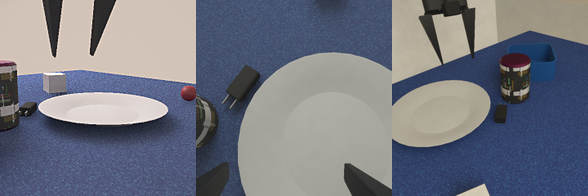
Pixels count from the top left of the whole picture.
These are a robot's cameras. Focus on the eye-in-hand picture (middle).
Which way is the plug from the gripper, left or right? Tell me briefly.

Going by the photo, left.

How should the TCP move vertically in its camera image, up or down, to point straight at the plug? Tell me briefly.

Up in the wrist-cam view.

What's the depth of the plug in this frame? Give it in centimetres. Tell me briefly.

21.4 cm from the camera.

